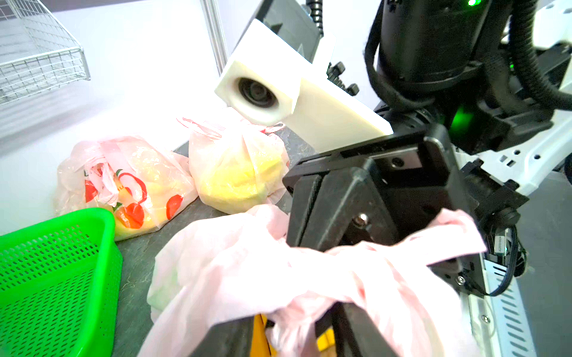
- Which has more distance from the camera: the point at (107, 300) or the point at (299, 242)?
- The point at (107, 300) sits farther back.
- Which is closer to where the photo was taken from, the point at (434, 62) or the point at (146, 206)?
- Should be the point at (434, 62).
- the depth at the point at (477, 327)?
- Around 286 mm.
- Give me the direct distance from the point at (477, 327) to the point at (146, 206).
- Around 569 mm.
